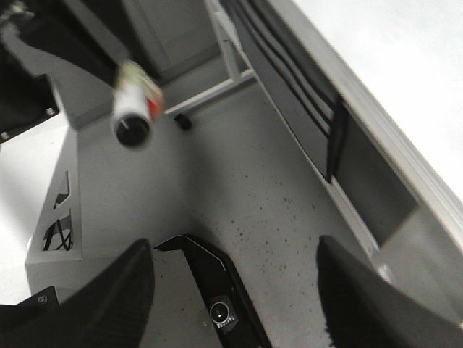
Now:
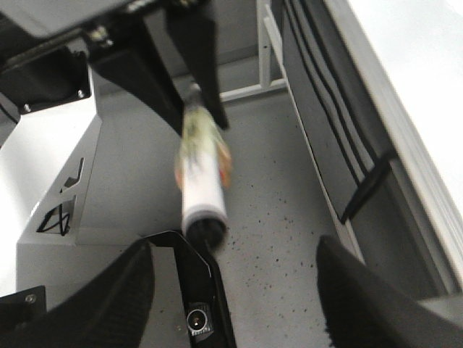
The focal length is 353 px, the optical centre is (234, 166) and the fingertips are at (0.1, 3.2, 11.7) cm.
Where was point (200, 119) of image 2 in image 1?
[129, 68]
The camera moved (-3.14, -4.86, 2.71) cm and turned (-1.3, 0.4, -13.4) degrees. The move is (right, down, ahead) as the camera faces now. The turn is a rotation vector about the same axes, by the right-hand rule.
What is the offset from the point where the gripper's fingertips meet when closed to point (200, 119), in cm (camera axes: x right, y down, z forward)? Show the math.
Match in image 1: (129, 68)
Lens distortion: small
With the camera's turn undone = (129, 68) rotated by (1.3, -0.4, 13.4) degrees = (152, 37)
Disparity in y = 37 - 119 = -82 px
Pixels from centre = 37 - 166 = -129 px
Depth = (focal length · move down - pixels from centre · move ahead) / disparity = (353 · (-4.86) - (-129) · 2.71) / (-82) = (-1715.58 - (-349.59)) / (-82) = -1365.99 / (-82) = 16.7 cm
Right of the camera = (x - centre x) · depth / focal length = (200 - 234) · 16.7 / 353 = -1.6 cm
Down from the camera = (y - centre y) · depth / focal length = (119 - 166) · 16.7 / 353 = -2.2 cm
From the fingertips = (right, down, depth) - fingertips = (-1.6, -2.2, 16.7) - (0.1, 3.2, 11.7) = (-1.7, -5.4, 5.0) cm
Between the fingers? no
